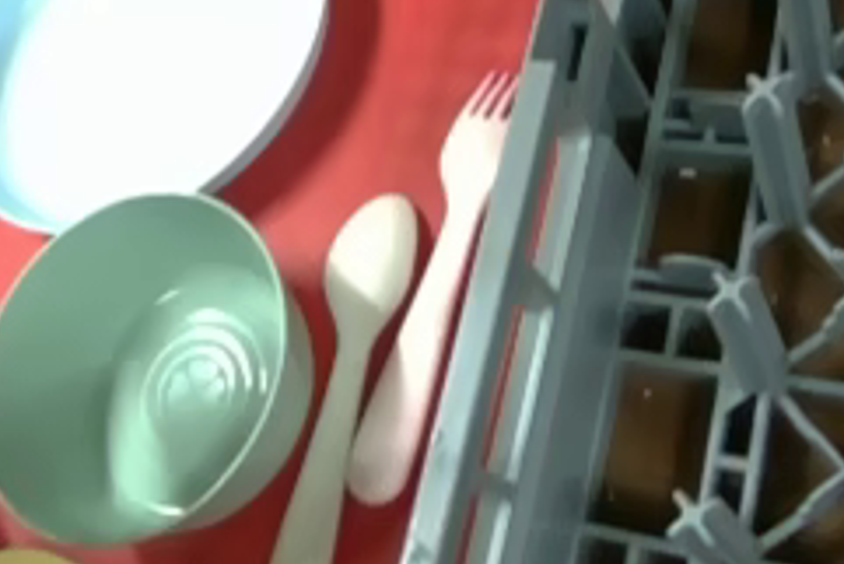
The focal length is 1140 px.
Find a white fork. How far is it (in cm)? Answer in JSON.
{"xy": [390, 436], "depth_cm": 36.9}
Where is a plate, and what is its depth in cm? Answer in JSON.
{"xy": [141, 47], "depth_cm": 49.2}
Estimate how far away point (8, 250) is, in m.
0.47
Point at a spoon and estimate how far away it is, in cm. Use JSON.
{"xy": [372, 250], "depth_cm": 39.9}
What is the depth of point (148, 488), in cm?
39.5
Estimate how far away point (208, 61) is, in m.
0.47
